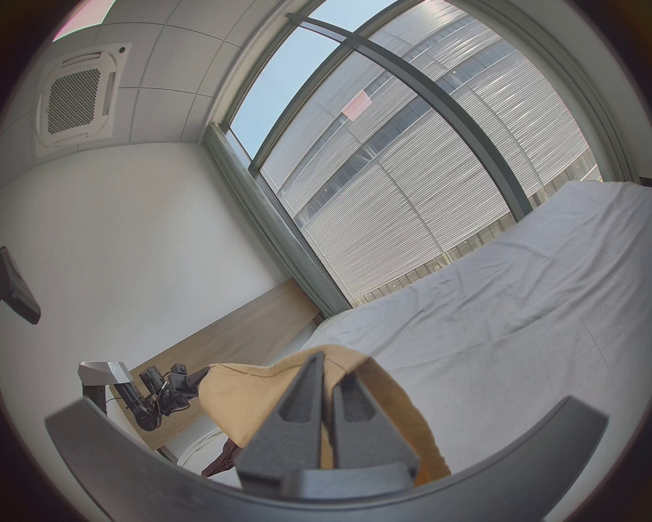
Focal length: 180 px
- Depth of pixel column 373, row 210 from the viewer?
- 119.2cm
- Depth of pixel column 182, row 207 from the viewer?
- 121.2cm
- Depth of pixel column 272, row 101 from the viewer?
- 130.5cm
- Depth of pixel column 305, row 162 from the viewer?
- 136.7cm
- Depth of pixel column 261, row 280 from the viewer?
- 140.7cm
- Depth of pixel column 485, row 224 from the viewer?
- 83.1cm
